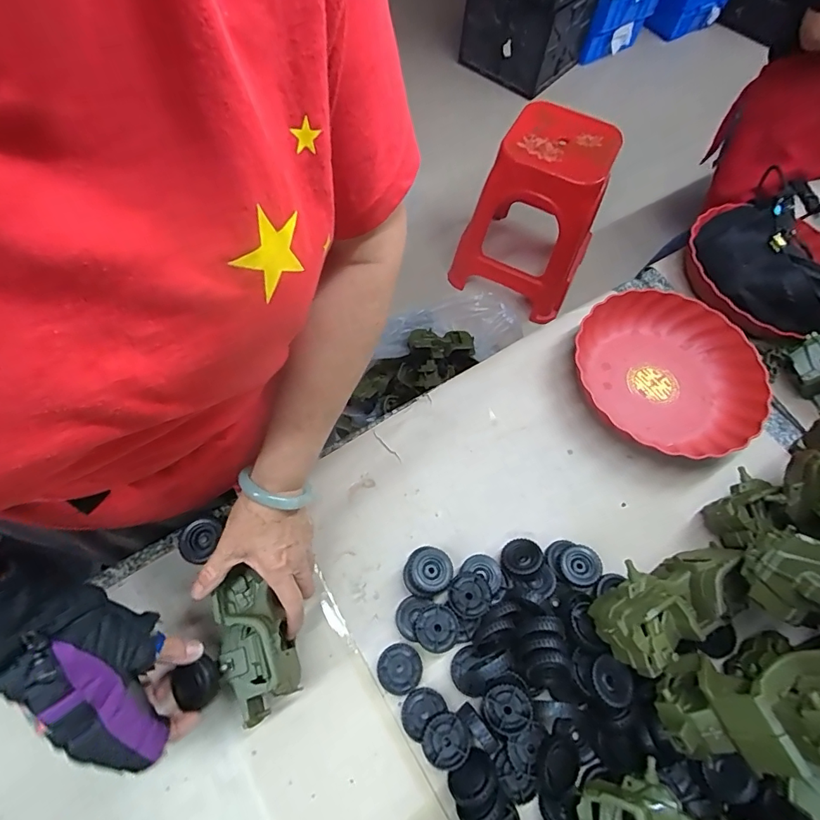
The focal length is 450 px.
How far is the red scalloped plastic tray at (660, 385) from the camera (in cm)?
60.2
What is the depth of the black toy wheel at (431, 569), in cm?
47.3
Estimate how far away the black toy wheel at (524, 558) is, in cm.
49.6
